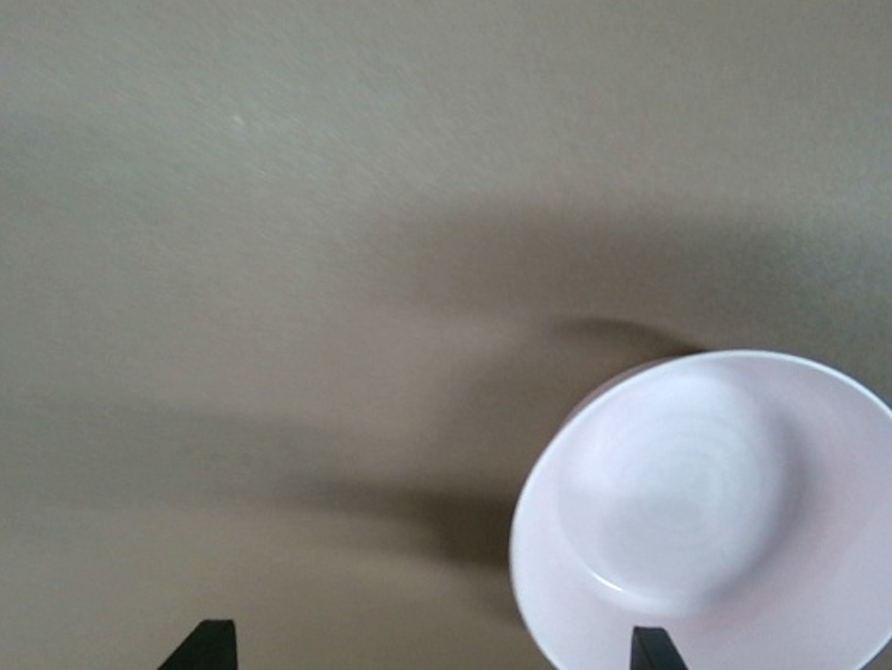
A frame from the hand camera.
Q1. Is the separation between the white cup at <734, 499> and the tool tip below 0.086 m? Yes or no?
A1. No.

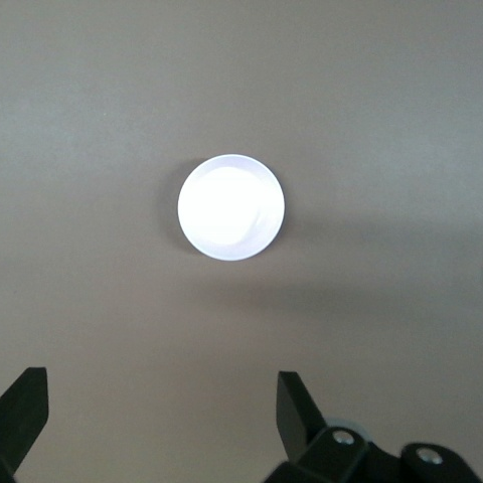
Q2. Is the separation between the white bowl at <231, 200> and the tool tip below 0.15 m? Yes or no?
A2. No.

